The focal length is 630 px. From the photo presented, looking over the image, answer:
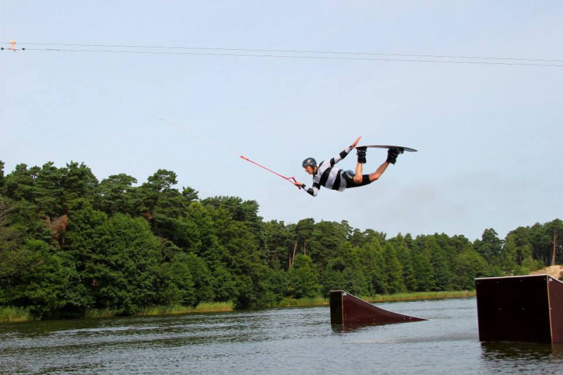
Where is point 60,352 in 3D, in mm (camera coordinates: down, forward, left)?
(7130, 27141, 9511)

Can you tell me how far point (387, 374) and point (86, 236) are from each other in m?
55.2

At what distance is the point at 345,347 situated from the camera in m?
24.5

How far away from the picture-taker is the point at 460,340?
81.6 feet

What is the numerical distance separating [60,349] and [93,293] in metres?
39.0

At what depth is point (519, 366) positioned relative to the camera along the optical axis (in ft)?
56.2

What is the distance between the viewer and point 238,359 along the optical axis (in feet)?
75.7

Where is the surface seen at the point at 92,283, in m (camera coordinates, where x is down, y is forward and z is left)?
(10.28, 67.62, 20.30)

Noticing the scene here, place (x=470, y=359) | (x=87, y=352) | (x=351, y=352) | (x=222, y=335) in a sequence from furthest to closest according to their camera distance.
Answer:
1. (x=222, y=335)
2. (x=87, y=352)
3. (x=351, y=352)
4. (x=470, y=359)

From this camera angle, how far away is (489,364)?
17.9m

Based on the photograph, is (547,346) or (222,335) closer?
(547,346)

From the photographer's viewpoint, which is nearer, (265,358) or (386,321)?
(265,358)

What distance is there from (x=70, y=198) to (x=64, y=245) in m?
5.25

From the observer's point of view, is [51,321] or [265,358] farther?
[51,321]

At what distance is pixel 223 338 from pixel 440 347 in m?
12.9

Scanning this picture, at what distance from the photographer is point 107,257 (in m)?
67.2

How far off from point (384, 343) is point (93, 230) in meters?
48.8

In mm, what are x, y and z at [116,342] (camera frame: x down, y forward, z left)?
(7751, 31516, 8261)

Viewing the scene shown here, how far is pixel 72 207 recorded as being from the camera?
228 feet

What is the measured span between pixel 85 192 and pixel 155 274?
1456cm

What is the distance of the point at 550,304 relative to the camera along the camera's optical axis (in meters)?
19.6

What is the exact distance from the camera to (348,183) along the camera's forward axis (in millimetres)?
15664

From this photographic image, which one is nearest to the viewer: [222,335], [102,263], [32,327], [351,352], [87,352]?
[351,352]
